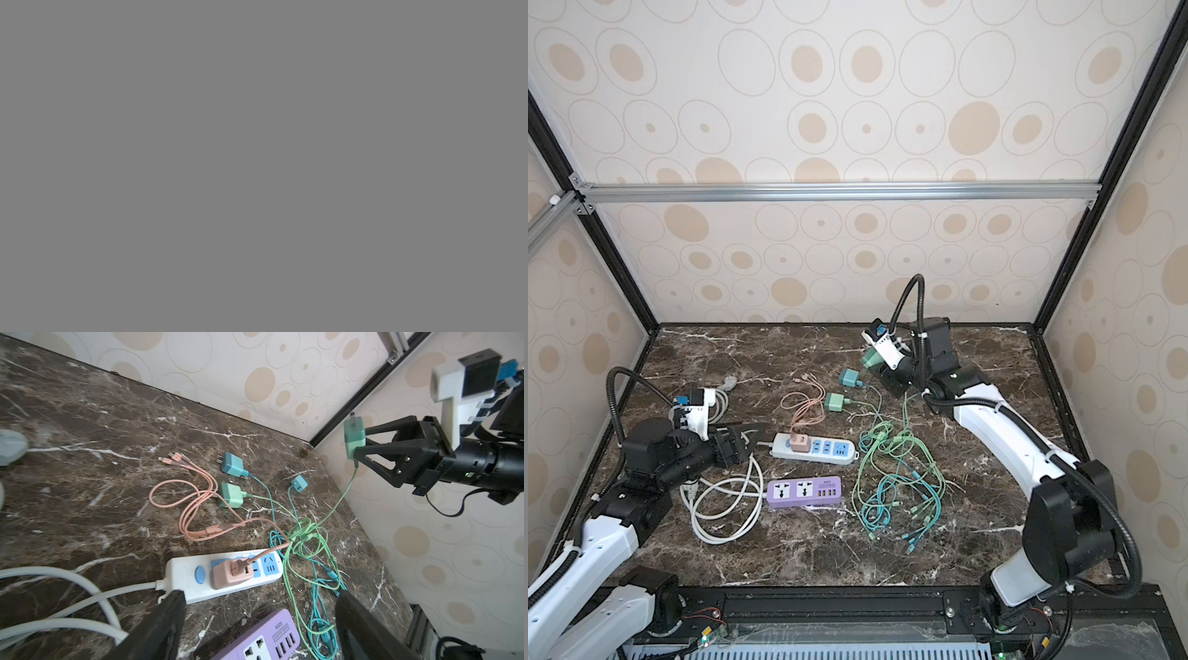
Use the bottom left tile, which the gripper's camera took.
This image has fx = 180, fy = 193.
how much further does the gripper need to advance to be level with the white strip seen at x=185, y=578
About 10.1 centimeters, forward only.

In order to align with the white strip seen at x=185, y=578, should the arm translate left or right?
left

